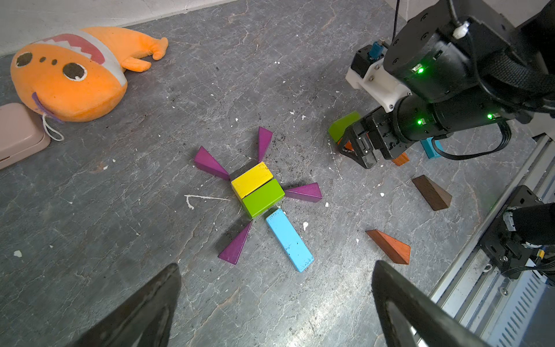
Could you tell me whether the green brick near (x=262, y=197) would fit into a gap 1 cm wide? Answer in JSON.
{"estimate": false}
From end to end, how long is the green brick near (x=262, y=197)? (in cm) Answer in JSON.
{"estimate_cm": 6.1}
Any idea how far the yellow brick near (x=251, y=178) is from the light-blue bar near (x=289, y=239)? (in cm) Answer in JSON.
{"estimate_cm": 10.2}
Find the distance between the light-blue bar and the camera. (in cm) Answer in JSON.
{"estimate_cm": 28.6}
